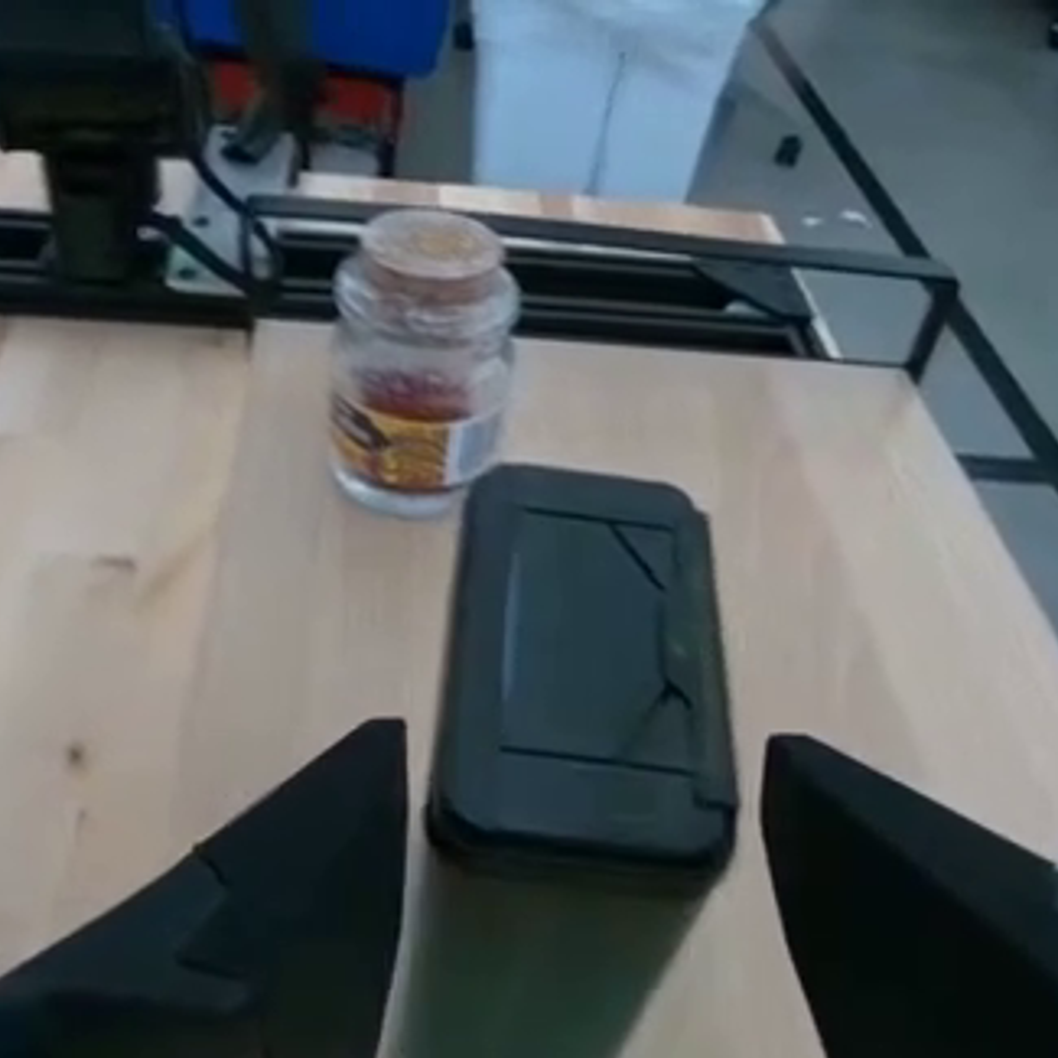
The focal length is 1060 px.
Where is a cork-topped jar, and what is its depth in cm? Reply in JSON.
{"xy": [428, 291], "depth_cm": 21.7}
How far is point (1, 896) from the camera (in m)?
0.326
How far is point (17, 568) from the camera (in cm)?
42.1
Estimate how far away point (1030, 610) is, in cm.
25.7
